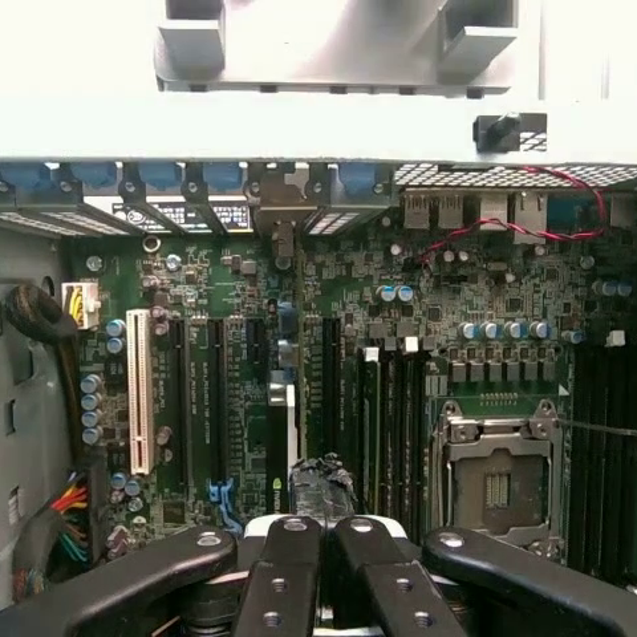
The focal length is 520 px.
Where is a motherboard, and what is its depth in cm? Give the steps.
Location: (378, 354)
Edge pixels: (83, 378), (574, 375)
Size in pixels = √((574 - 83)² + (378 - 375)²) = 491 px
Actual size ≈ 27.1 cm
Depth = focal length · actual size / size in pixels = 520 · 27.1 / 491 = 28.7 cm
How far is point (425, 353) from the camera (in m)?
0.276
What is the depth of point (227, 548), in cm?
9.8
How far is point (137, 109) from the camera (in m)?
0.128
